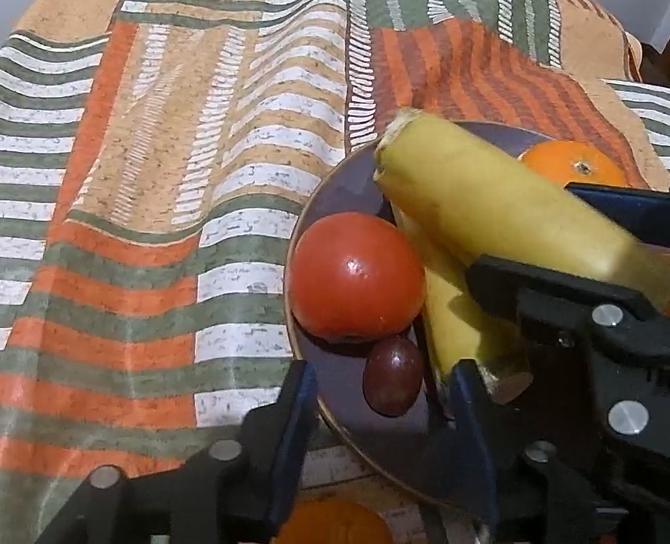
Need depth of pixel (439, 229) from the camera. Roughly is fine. About 13 centimeters.
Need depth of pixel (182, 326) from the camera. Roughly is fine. About 16 centimeters.
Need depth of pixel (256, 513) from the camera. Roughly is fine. About 7 centimeters.
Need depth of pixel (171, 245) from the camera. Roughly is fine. About 18 centimeters.
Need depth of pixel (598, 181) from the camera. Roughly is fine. About 14 centimeters.
